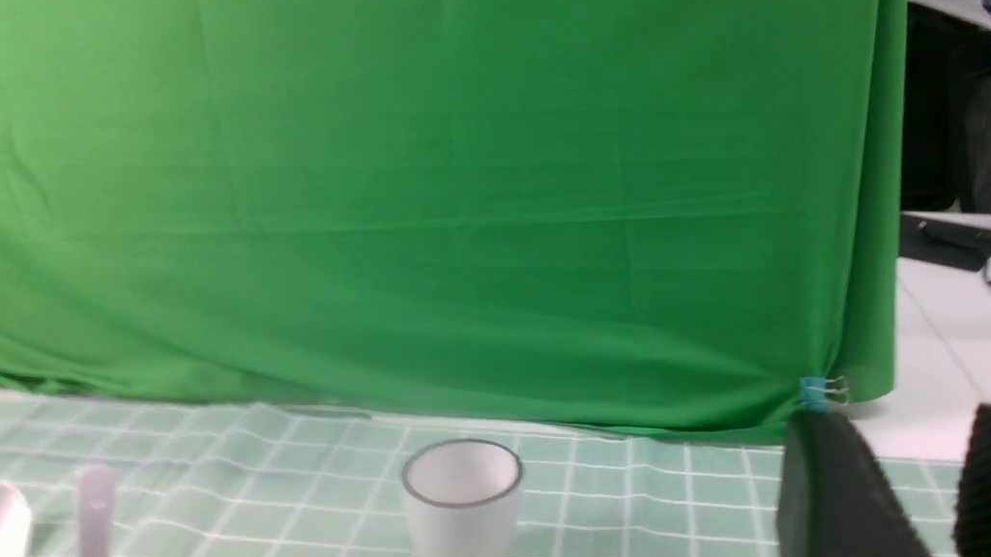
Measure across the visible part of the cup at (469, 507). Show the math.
Actual size ≈ 6.9 cm
Opposite edges: (405, 507), (518, 507)
Apparent size = 518 − 405 = 113 px
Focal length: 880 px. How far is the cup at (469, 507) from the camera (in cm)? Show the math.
Distance = focal length × actual size ÷ apparent size = 880 × 6.9 ÷ 113 = 53.7 cm
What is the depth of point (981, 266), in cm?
118.9
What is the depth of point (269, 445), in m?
0.717
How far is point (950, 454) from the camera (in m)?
0.740
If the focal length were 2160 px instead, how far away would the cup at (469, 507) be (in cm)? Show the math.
Distance = focal length × actual size ÷ apparent size = 2160 × 6.9 ÷ 113 = 131.9 cm
